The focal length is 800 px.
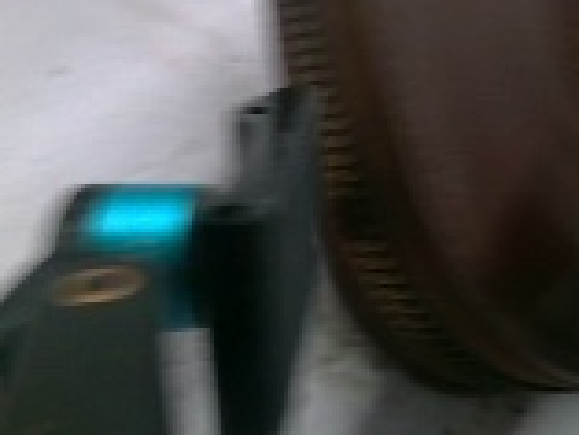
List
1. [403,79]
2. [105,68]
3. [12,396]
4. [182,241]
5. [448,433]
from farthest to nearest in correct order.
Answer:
[105,68] > [448,433] > [403,79] > [182,241] > [12,396]

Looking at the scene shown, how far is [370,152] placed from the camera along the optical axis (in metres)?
0.10

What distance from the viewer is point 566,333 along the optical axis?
104 mm

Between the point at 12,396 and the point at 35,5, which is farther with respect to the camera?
the point at 35,5

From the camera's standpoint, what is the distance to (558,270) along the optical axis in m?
0.11

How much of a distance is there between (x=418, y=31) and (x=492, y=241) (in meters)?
0.03

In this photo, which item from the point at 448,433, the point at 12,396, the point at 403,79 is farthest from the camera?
the point at 448,433

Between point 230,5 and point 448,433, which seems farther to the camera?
point 230,5

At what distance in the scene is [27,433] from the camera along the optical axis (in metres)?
0.06

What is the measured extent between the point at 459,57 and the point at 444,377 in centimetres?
5.0

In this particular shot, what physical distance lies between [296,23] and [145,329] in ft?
0.20

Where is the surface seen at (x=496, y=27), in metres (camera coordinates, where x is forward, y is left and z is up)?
(0.116, -0.031, 0.029)

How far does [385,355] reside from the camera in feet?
0.42

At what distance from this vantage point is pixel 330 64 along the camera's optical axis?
10.5 centimetres

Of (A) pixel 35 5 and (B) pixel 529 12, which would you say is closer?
(B) pixel 529 12

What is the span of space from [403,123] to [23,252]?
2.39 inches

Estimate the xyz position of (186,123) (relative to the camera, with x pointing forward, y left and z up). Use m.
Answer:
(0.148, 0.018, 0.017)

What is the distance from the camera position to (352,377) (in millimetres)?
126

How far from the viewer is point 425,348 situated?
4.79 inches

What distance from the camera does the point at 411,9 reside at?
0.350 ft

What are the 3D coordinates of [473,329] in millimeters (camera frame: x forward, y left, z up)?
(105, -24, -15)

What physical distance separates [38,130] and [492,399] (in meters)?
0.09
